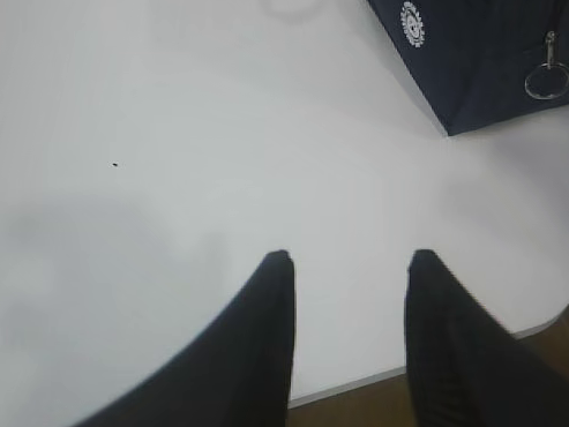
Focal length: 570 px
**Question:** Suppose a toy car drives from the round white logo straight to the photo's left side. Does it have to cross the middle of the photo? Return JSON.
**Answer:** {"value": "yes"}

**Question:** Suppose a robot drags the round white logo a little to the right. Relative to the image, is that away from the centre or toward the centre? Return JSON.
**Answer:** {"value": "away from the centre"}

